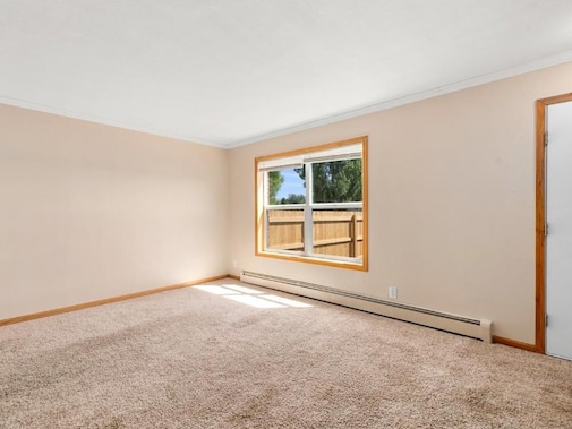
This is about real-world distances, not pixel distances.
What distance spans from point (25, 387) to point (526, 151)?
13.8 ft

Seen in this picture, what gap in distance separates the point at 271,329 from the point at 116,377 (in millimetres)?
1431

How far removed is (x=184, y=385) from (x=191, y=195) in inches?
129

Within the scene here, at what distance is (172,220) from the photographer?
4.60 meters

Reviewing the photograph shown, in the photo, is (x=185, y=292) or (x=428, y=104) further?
(x=185, y=292)

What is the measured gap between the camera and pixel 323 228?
4536mm

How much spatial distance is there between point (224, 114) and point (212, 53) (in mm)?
1464

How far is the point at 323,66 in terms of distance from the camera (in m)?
2.61

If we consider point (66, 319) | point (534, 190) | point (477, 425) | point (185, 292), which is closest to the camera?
point (477, 425)

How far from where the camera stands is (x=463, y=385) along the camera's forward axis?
2161mm

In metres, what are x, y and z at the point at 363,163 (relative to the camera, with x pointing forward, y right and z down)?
(3.77, 0.90, -0.60)

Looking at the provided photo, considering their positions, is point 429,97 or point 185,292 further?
point 185,292

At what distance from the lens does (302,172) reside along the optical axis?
461cm

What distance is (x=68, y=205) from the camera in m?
3.54

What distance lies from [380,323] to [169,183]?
3.39 metres

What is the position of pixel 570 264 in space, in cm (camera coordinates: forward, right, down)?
(259, 220, 39)

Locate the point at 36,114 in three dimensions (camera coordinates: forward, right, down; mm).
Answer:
(3293, -2789, -1113)

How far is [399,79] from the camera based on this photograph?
294 cm

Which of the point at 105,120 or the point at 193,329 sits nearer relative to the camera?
the point at 193,329

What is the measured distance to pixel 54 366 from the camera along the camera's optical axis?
2.26 metres

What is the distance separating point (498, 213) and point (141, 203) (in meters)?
4.13

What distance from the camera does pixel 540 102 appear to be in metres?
2.70

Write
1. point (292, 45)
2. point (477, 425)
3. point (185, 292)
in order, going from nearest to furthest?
point (477, 425), point (292, 45), point (185, 292)
